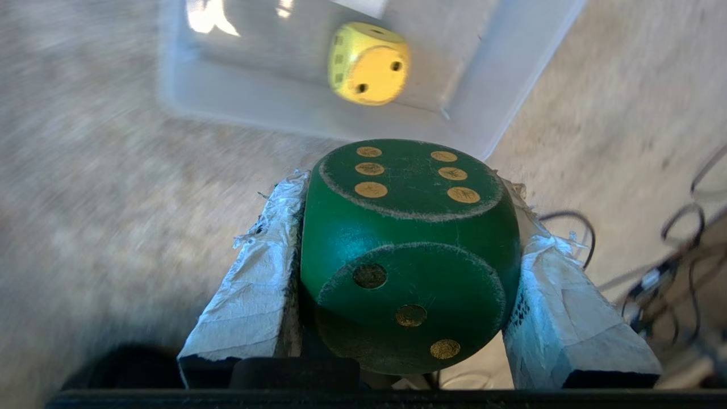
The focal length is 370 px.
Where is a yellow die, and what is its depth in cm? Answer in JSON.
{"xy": [368, 63], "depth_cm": 27.1}
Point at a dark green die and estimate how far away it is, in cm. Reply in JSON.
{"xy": [409, 255], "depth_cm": 7.8}
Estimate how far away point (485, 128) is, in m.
0.337
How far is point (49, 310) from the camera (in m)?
0.383
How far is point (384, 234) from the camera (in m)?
0.078
